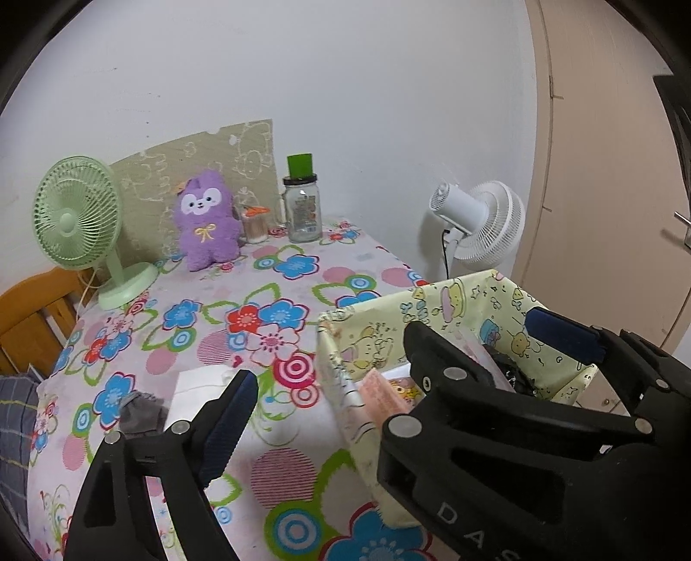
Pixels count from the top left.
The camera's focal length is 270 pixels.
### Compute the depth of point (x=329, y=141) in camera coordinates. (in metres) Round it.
0.58 m.

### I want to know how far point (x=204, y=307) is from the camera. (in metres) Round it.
0.38 m.

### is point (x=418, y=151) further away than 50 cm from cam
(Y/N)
Y.

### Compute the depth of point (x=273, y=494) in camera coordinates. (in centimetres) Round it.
17 cm.

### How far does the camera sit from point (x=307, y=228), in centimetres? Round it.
54 cm.

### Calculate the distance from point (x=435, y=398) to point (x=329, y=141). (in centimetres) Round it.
68 cm.

